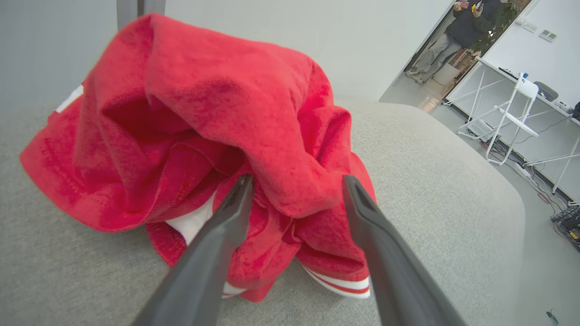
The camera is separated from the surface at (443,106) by 338.8 centimetres.
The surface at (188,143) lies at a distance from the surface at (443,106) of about 416.7 centimetres.
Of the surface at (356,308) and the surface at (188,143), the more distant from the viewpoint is the surface at (356,308).
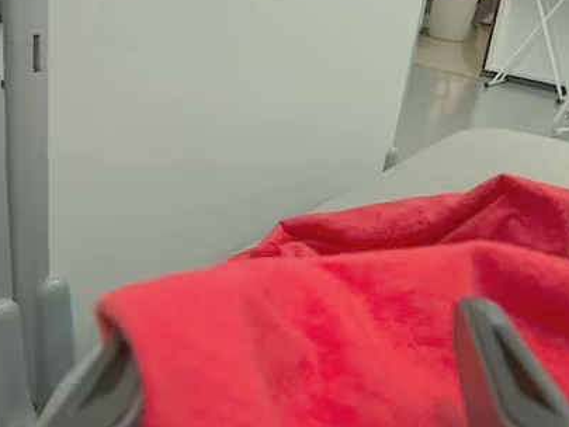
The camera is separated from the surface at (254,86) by 101.3 centimetres.
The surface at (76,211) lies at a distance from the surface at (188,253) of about 24.2 centimetres.
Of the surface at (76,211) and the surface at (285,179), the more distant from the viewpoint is the surface at (285,179).
